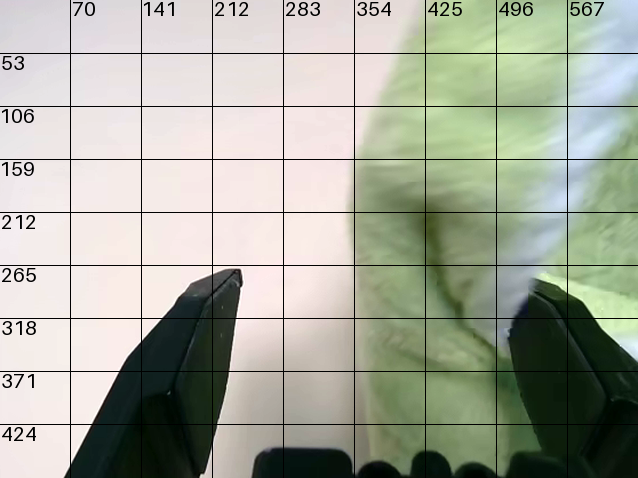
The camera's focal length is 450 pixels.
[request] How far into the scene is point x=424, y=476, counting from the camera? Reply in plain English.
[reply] It's 2.4 inches away.
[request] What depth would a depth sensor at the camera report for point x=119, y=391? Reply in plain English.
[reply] That's 3.0 inches.
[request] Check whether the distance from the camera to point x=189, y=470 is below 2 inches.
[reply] No
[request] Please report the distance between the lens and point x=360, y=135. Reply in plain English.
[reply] Estimated at 12.7 inches.
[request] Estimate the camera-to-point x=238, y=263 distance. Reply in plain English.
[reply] 10.6 inches, roughly.
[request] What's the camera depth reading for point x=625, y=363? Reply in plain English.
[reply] Estimated at 3.1 inches.
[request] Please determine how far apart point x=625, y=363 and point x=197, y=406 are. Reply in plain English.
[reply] The distance is about 3.1 inches.
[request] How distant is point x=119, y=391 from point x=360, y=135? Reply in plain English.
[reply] Roughly 10.7 inches in a straight line.
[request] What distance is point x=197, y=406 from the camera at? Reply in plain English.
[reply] Roughly 3.4 inches.
